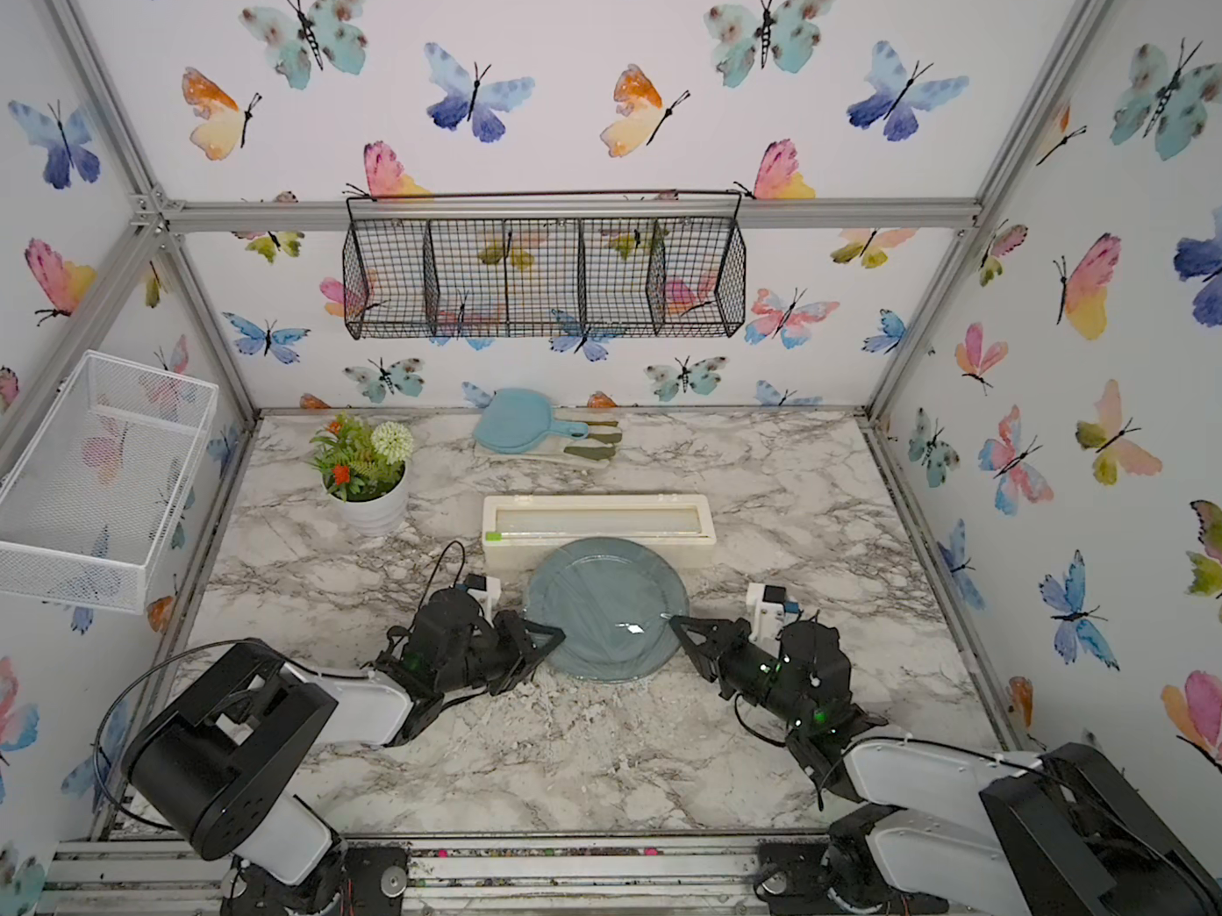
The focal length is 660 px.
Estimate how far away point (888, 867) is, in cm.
62.7
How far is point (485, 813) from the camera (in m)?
0.805
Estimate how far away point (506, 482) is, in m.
1.134
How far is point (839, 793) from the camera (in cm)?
65.9
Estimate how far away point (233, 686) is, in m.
0.484
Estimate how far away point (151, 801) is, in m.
0.454
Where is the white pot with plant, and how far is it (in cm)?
(363, 471), 94.9 cm
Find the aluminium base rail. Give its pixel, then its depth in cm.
(518, 880), 76.7 cm
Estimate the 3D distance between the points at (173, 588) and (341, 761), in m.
0.424
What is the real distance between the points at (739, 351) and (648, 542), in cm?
43.3
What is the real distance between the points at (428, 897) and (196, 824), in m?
0.416
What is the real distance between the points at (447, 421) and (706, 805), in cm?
75.2
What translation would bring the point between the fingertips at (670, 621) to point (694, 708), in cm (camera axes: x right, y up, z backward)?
3.7, -12.2, -2.7
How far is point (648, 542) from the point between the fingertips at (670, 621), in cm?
13.7
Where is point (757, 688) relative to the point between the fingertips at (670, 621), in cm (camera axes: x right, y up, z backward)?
7.4, -5.0, 11.3
